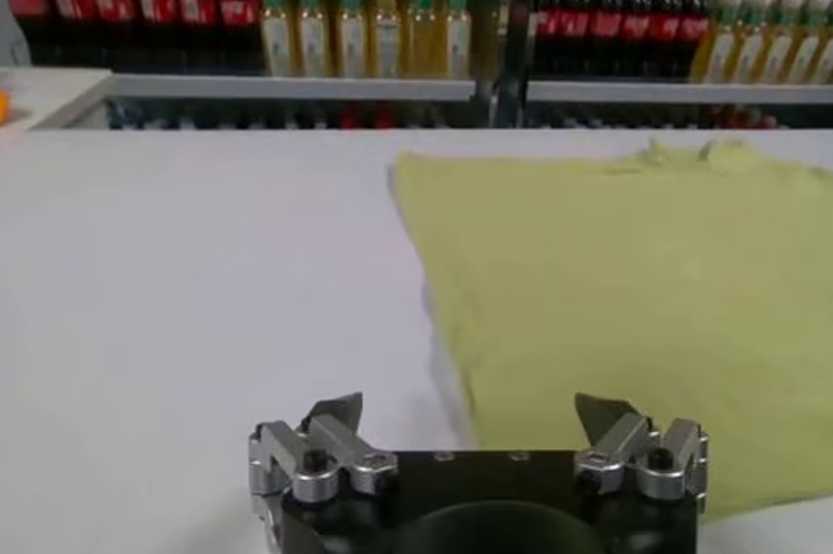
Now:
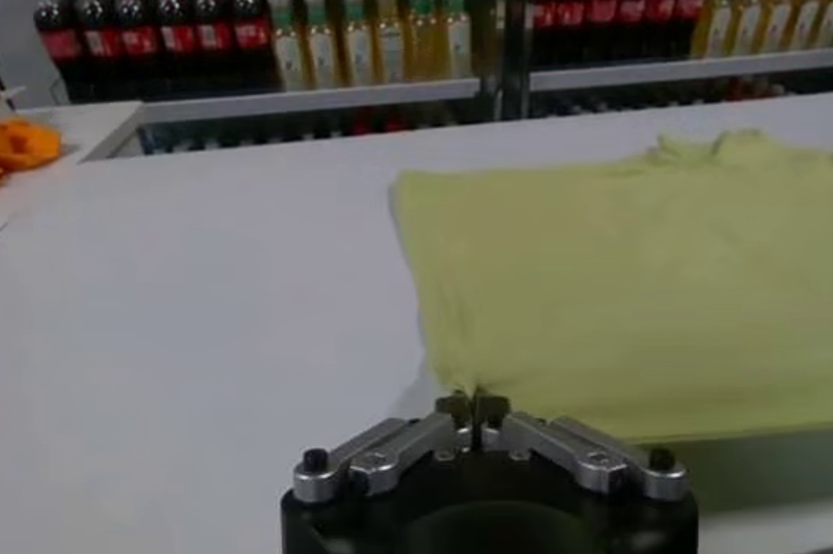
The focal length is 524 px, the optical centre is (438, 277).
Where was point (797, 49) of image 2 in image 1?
[793, 83]
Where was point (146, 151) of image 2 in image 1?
[113, 125]
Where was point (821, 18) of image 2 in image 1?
[819, 54]
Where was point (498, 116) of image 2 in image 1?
[492, 123]
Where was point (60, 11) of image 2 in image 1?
out of view
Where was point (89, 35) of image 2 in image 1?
out of view
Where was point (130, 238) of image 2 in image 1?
[74, 222]
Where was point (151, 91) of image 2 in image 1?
[123, 61]
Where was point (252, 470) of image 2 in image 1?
[185, 532]
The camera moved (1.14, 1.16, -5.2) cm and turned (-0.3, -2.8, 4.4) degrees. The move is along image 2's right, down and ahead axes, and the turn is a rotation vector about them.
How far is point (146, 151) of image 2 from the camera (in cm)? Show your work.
Same point in image 1: (113, 125)
Lens distortion: small
With the camera's turn undone = (113, 125) rotated by (0.3, 2.8, -4.4) degrees = (137, 150)
Parallax in x = 137 - 146 = -9 px, too small to triangulate
Depth by eye ≈ 125.9 cm
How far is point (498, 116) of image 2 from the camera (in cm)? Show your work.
Same point in image 1: (492, 123)
Lens distortion: small
With the camera's turn undone = (492, 123) rotated by (0.3, 2.8, -4.4) degrees = (506, 114)
Parallax in x = 506 - 498 = 8 px, too small to triangulate
Depth by eye ≈ 113.4 cm
